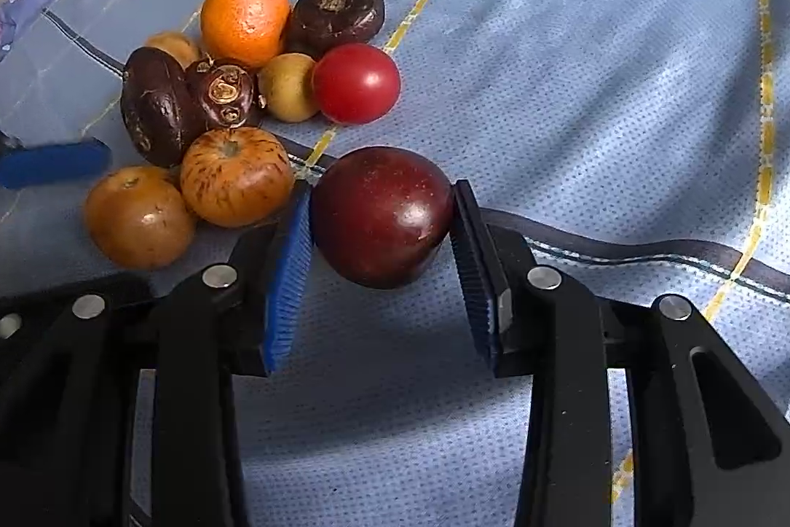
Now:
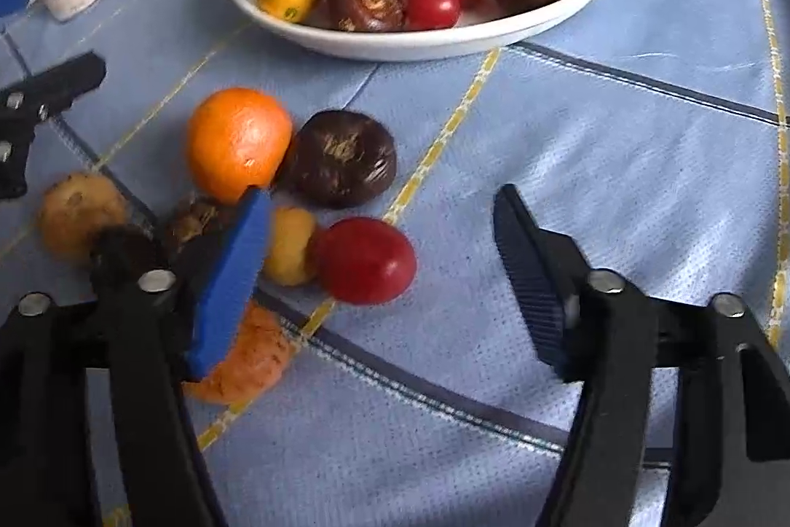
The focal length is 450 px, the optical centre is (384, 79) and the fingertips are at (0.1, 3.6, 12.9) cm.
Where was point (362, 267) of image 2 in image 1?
[350, 83]
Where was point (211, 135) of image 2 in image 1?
[218, 11]
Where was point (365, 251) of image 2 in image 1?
[353, 69]
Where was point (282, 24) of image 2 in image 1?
out of view
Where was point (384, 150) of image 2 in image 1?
out of view
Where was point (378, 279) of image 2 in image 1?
[366, 94]
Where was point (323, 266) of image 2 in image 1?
[321, 96]
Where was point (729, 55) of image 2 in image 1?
out of view
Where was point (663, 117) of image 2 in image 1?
out of view
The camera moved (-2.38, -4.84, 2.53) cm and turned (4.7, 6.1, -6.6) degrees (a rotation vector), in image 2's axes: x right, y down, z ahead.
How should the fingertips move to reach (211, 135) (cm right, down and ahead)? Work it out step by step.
Same point in image 1: (218, 11)
Lens distortion: too large to triangulate
Estimated depth ≈ 16.0 cm
Right of the camera ≈ -6.5 cm
Down from the camera ≈ 2.1 cm
Offset = (right, down, depth) - fingertips = (-6.5, 2.1, 16.0) - (0.1, 3.6, 12.9) = (-6.6, -1.5, 3.1) cm
Would the fingertips close on that exact spot? no
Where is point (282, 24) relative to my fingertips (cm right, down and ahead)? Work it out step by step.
Same point in image 1: out of view, so can't triangulate
Estimated depth ≈ 20.9 cm
Right of the camera = (x - centre x) * depth / focal length = (282 - 384) * 20.9 / 450 = -4.7 cm
Down from the camera = (y - centre y) * depth / focal length = (24 - 79) * 20.9 / 450 = -2.6 cm
Offset = (right, down, depth) - fingertips = (-4.7, -2.6, 20.9) - (0.1, 3.6, 12.9) = (-4.8, -6.2, 8.0) cm
Would the fingertips close on that exact spot? no
